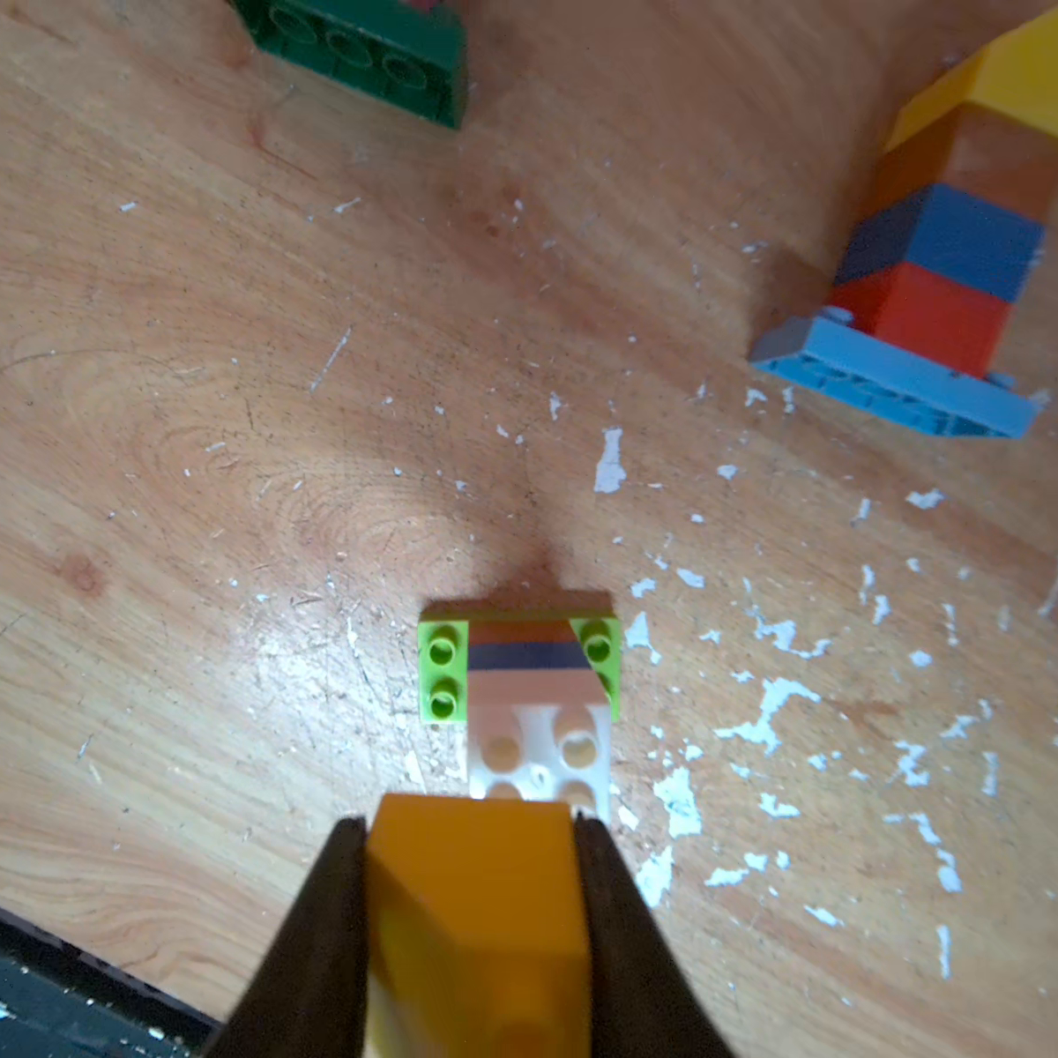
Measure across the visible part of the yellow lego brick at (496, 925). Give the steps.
Real span ≈ 2.6 cm
Opposite edges: (368, 925), (586, 925)
Apparent span = 586 - 368 = 218 px
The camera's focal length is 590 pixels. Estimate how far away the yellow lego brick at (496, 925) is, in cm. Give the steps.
Depth = focal length * real span / apparent span = 590 * 2.6 / 218 = 7.0 cm
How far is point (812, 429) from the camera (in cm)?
18.6
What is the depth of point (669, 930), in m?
0.207
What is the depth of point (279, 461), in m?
0.188
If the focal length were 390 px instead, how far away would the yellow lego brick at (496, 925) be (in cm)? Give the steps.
Depth = focal length * real span / apparent span = 390 * 2.6 / 218 = 4.7 cm
